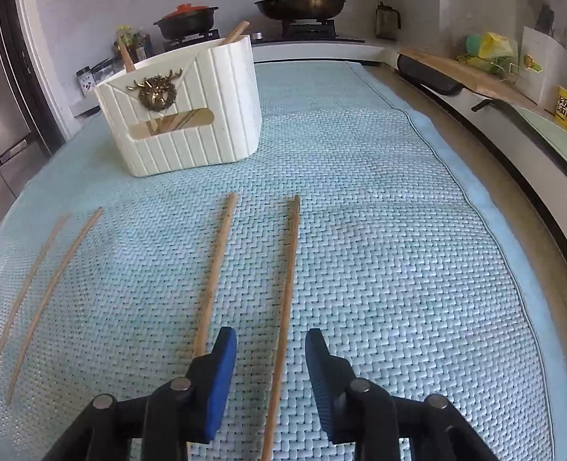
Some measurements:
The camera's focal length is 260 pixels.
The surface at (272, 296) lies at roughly 6.2 in from the camera.
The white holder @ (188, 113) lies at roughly 8.8 in from the camera.
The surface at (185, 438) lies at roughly 2.0 in from the camera.
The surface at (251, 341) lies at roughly 5.5 in from the camera.
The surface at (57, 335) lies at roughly 5.4 in from the camera.
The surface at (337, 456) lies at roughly 3.6 in from the camera.
